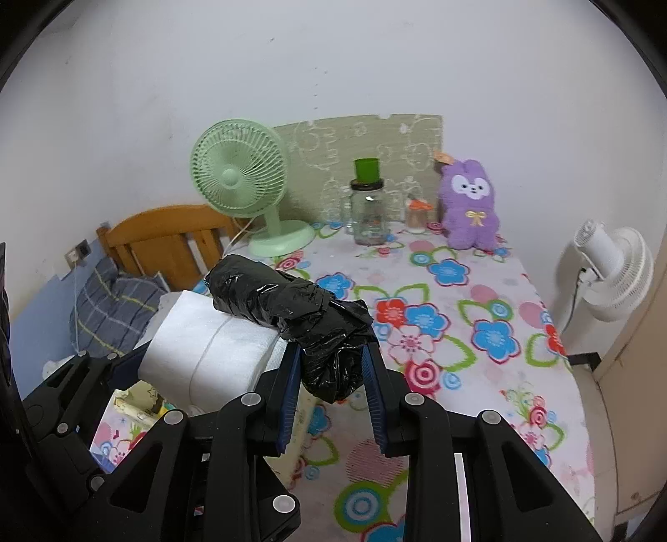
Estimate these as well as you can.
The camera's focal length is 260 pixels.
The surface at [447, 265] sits 18.6 in from the camera.
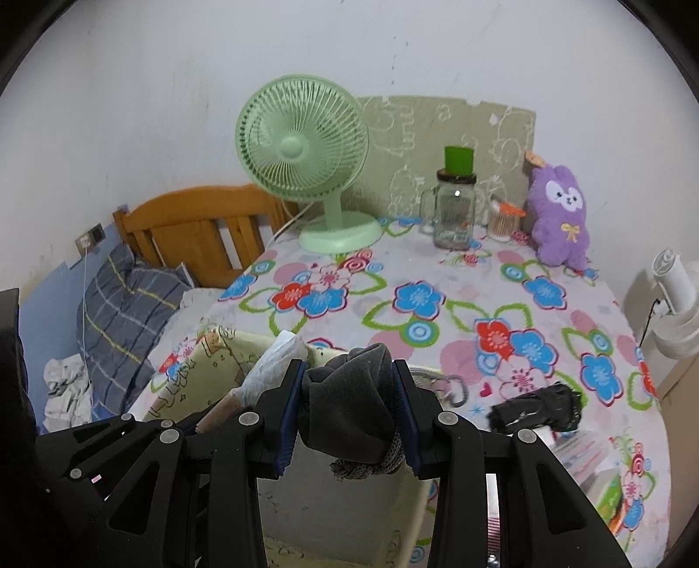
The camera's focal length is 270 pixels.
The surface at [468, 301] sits 14.1 in from the camera.
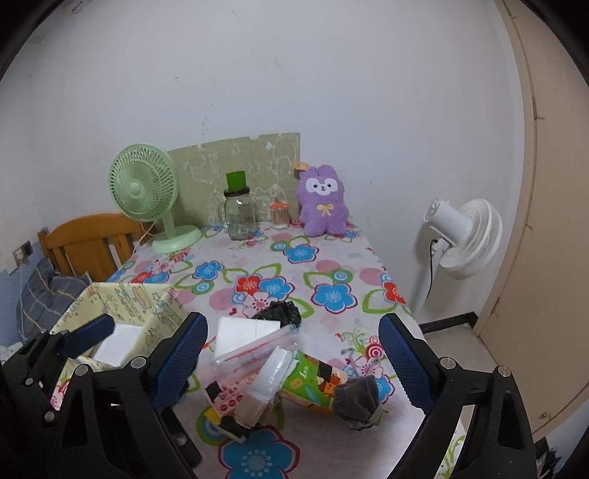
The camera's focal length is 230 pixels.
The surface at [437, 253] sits 25.6 in from the camera.
